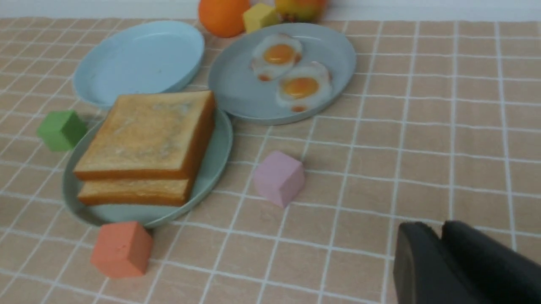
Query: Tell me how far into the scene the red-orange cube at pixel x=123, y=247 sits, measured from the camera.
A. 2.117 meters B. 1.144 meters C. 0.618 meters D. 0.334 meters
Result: D.
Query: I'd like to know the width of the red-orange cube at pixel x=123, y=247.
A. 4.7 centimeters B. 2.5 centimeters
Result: A.
